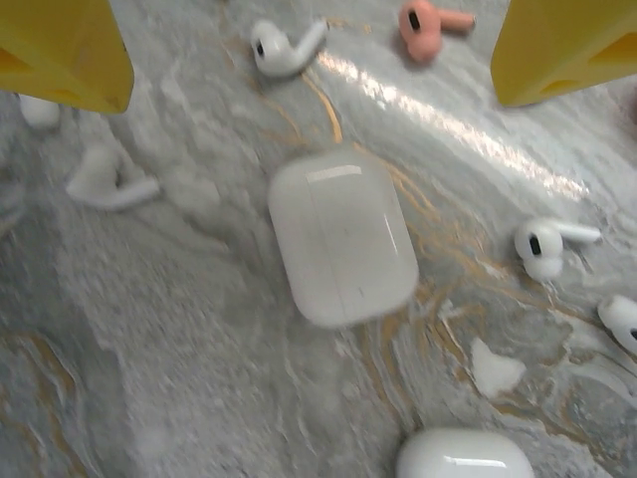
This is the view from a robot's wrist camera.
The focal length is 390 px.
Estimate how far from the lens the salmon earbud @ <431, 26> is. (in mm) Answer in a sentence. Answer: The estimated depth of the salmon earbud @ <431, 26> from the camera is 148 millimeters.
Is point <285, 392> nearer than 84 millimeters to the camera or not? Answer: No
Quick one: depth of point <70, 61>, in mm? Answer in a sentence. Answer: Point <70, 61> is at a depth of 72 millimeters.
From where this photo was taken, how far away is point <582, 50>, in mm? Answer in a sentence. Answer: Point <582, 50> sits 65 millimeters from the camera.
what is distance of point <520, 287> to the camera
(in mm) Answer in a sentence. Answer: From the lens, point <520, 287> is about 148 millimeters away.
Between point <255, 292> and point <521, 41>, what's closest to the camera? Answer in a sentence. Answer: Of point <255, 292> and point <521, 41>, the lower depth value goes to point <521, 41>.
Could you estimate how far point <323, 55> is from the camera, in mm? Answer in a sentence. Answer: Measured from the camera, point <323, 55> is 158 millimeters away.
